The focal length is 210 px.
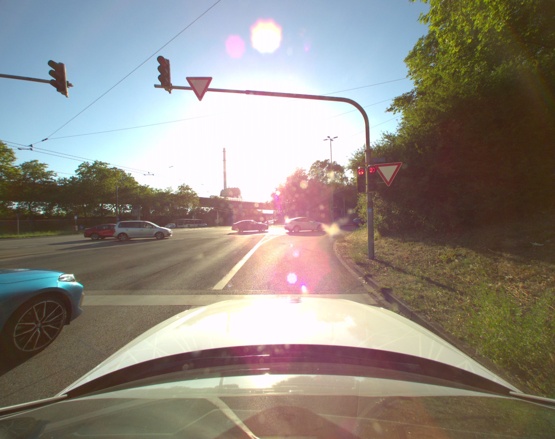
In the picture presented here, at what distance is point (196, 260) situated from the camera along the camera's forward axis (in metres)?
8.08

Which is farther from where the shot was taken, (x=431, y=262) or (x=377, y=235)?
(x=377, y=235)

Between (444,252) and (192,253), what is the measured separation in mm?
9467

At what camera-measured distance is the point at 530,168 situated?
5.96 meters

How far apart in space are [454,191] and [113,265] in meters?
12.3

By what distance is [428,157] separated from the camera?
23.3 ft

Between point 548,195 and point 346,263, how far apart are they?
574cm

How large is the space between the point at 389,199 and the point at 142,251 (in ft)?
41.1

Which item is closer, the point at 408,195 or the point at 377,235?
the point at 408,195

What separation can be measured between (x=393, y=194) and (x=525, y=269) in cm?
605

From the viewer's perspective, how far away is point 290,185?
7907 centimetres

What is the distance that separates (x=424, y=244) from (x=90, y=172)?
7209 centimetres

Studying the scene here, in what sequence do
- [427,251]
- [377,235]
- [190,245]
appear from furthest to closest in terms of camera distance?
1. [190,245]
2. [377,235]
3. [427,251]

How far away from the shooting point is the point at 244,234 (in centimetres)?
2159

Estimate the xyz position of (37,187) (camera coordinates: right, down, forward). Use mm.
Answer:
(-58486, -7236, 49805)

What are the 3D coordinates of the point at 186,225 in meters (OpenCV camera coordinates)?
(-30.04, 2.15, 65.86)

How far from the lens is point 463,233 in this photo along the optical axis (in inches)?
256

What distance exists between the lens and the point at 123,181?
225ft

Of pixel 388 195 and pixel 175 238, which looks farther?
pixel 175 238

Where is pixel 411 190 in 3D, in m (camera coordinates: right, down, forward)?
(5.25, -1.10, 8.37)

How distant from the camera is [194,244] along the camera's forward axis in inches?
524

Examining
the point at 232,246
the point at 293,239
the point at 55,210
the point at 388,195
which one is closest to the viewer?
the point at 388,195

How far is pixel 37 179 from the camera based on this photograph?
4990 centimetres
